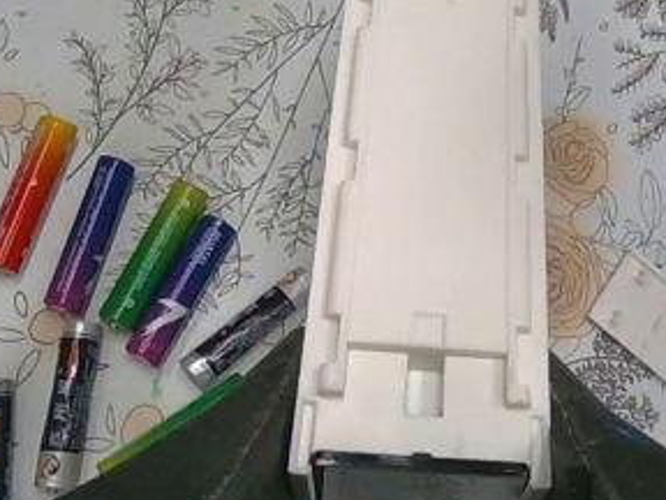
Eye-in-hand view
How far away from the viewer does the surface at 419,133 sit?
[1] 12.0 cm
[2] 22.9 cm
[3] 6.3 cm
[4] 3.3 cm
[1]
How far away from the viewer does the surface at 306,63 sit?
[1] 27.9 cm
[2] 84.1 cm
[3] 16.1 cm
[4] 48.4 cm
[1]
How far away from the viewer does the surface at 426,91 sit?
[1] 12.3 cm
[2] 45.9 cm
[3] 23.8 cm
[1]
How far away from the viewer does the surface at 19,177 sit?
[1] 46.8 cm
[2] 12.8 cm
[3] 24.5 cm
[3]
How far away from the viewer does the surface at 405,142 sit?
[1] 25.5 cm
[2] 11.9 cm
[2]
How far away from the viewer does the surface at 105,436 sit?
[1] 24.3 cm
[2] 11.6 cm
[1]
